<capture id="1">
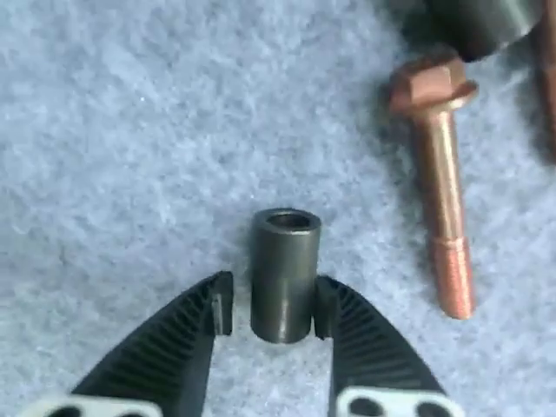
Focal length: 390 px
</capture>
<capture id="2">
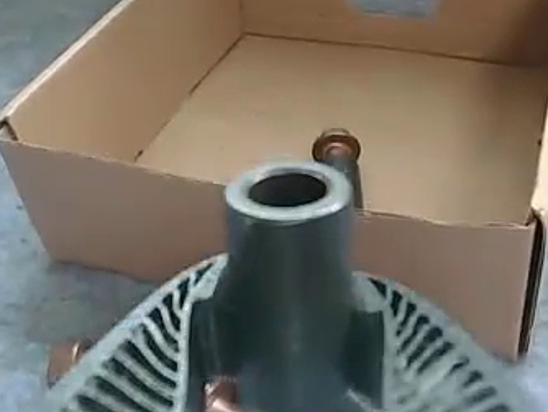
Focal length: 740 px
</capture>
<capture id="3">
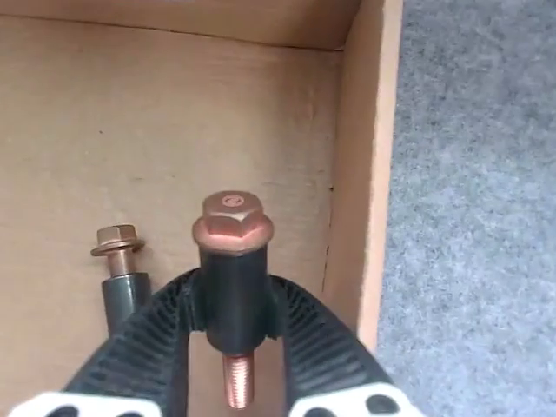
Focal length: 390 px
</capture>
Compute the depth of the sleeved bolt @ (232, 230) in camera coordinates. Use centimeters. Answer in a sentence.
The distance from the camera to the sleeved bolt @ (232, 230) is 9.9cm.

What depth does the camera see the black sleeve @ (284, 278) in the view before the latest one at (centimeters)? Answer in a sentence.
The z-distance from the camera to the black sleeve @ (284, 278) in the view before the latest one is 10.3cm.

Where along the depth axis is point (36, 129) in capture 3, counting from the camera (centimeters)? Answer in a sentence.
The distance from the camera to point (36, 129) in capture 3 is 18.4cm.

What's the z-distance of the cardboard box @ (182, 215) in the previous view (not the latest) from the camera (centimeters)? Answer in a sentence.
The cardboard box @ (182, 215) in the previous view (not the latest) has a depth from the camera of 24.3cm.

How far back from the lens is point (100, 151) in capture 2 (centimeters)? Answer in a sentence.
The distance from the camera to point (100, 151) in capture 2 is 31.7cm.

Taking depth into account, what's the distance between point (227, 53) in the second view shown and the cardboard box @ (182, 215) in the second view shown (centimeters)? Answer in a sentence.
In the real scene, point (227, 53) in the second view shown and the cardboard box @ (182, 215) in the second view shown are separated by 18.6cm, point to point.

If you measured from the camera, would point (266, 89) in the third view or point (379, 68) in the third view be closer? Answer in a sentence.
Point (266, 89) in the third view and point (379, 68) in the third view differ in depth, and the closer of them is point (379, 68) in the third view.

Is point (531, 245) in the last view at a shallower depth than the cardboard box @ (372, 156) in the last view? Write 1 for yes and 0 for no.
0

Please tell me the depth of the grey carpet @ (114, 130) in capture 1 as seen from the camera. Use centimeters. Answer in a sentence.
From the lens, the grey carpet @ (114, 130) in capture 1 is about 9.6cm away.

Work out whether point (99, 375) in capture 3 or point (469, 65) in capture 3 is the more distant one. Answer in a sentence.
Of point (99, 375) in capture 3 and point (469, 65) in capture 3, the one sitting further away is point (469, 65) in capture 3.

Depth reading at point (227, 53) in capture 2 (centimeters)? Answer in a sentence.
Looking through the camera, point (227, 53) in capture 2 is about 40.7cm away.

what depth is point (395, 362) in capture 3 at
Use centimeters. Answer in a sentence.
Point (395, 362) in capture 3 lies at roughly 16.2cm from the camera.

